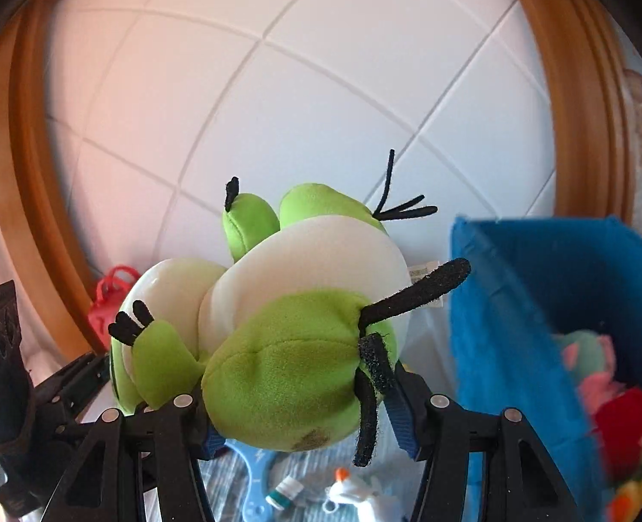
Along the camera's viewing axis, the small white duck toy near (369,502) is 236 mm out.
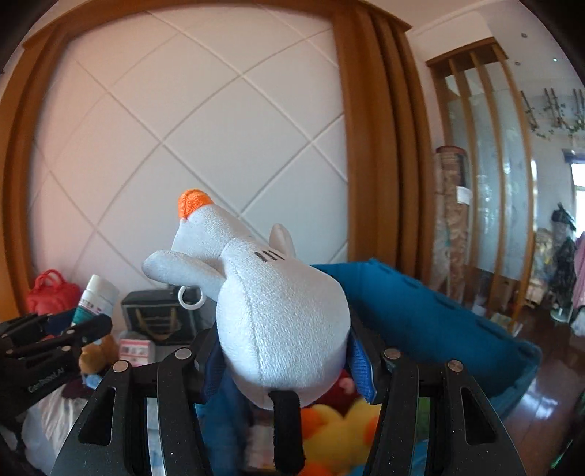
Along the camera's viewing axis, the white plush bird near (278,311) is 88 mm out.
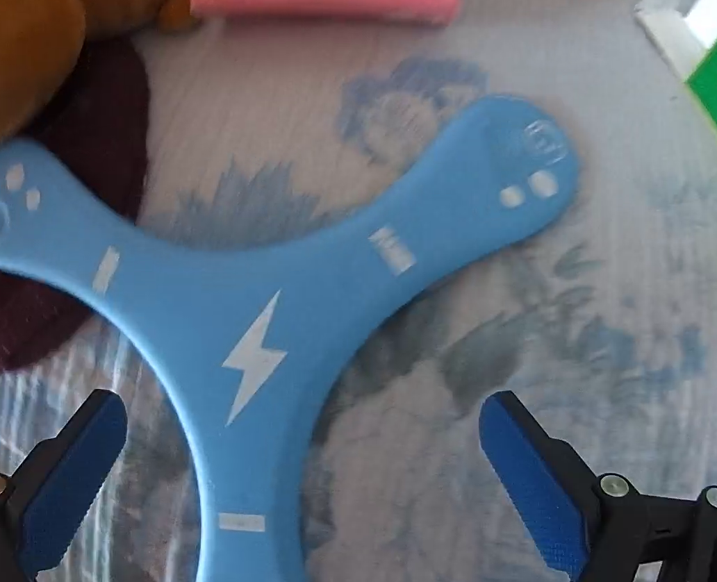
Along the camera's viewing axis, the blue three-armed boomerang near (262,322) is 126 mm out.
